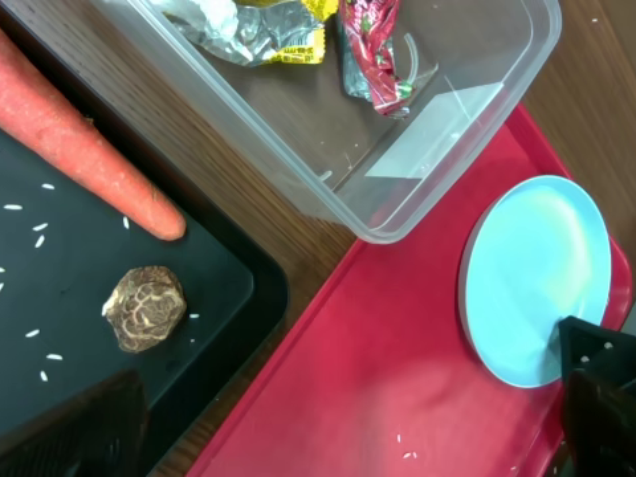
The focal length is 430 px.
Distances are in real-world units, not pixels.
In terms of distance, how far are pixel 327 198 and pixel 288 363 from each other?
0.474 ft

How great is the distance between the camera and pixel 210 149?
0.263m

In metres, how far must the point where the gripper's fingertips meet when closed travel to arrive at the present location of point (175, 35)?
0.142

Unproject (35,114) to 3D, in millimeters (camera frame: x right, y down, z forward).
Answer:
(-126, -55, 203)

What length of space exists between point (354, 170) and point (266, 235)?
0.077 meters

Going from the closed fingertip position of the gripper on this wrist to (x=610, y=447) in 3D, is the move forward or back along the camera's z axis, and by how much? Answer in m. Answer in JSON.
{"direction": "back", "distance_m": 0.021}

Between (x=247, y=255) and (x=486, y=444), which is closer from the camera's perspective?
(x=247, y=255)

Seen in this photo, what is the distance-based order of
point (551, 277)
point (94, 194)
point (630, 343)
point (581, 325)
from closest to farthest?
point (94, 194) → point (630, 343) → point (581, 325) → point (551, 277)

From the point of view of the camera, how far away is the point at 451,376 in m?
0.347

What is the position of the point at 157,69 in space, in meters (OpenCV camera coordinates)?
(-0.090, -0.095, 0.251)

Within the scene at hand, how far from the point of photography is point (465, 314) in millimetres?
335

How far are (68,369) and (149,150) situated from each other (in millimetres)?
126

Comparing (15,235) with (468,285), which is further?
(468,285)

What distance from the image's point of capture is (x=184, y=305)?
0.805ft

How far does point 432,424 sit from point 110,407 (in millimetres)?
314

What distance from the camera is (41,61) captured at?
205 millimetres

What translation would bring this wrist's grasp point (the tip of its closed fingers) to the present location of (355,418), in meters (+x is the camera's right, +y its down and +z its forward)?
(0.020, 0.098, 0.219)

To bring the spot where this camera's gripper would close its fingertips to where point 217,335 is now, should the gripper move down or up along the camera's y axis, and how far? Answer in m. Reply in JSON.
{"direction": "down", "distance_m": 0.026}

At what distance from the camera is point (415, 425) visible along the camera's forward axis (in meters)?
0.336

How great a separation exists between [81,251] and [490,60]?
26.6 cm

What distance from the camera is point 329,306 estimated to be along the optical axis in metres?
0.299

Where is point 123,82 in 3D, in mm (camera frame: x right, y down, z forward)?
(-105, -85, 244)

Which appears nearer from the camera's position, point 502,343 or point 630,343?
point 630,343

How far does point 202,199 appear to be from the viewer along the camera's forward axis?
0.234 m

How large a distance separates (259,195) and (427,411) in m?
0.218

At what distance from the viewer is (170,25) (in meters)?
0.162

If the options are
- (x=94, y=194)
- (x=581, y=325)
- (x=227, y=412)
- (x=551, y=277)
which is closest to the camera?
(x=94, y=194)
